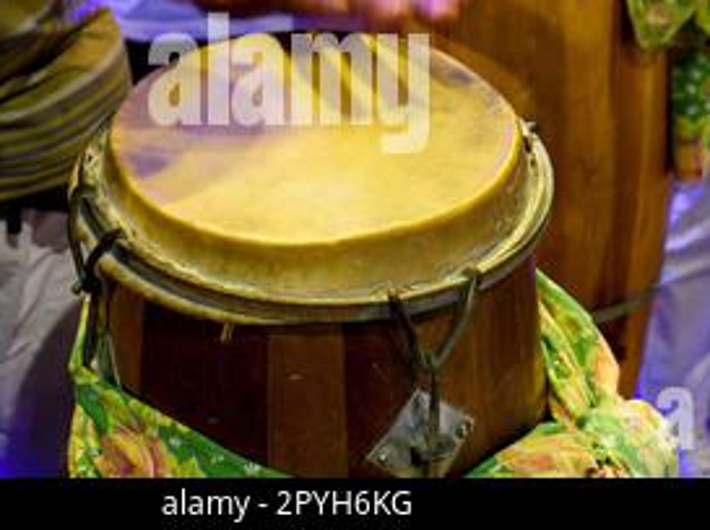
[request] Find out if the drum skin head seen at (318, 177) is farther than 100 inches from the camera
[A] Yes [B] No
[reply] [B] No
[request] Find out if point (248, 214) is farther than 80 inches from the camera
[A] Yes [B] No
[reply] [B] No
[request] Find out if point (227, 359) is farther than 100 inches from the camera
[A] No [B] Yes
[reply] [A] No
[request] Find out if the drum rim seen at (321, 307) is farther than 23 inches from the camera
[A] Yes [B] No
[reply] [A] Yes
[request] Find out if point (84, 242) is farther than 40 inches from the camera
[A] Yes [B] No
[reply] [A] Yes
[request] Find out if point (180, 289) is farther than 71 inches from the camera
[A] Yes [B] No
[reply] [B] No
